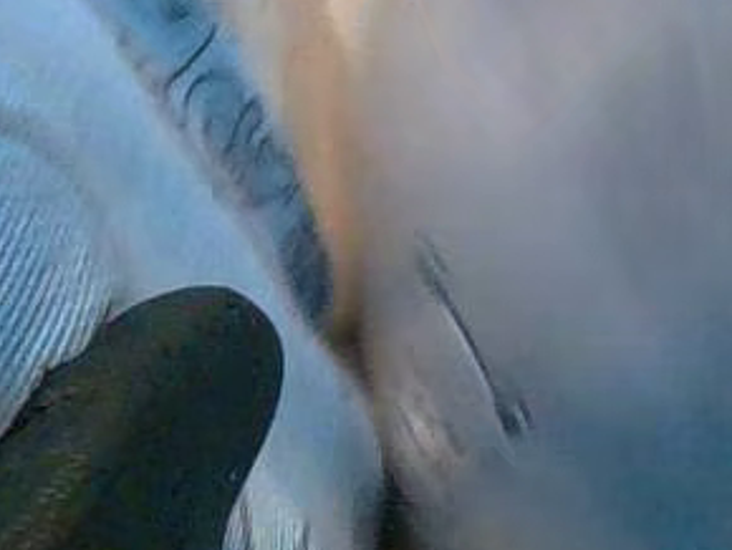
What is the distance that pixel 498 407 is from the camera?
318 millimetres

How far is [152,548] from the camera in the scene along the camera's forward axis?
7.8 cm

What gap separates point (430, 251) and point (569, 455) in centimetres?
8.3

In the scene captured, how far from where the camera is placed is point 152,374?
0.275ft

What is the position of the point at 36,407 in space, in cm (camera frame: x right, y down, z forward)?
(-2.4, 1.0, 8.0)

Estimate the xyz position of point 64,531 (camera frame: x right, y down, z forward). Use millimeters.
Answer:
(-19, 16, 68)

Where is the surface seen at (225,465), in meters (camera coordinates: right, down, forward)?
(-0.012, 0.017, 0.094)

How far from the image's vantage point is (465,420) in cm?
32.9

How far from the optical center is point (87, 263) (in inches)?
4.69

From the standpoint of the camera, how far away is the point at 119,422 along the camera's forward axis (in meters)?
0.08

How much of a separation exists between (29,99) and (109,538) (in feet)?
0.23

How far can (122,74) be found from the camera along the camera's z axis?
193mm

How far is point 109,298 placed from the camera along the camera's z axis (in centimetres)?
12.1

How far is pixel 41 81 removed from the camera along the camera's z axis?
5.33 inches
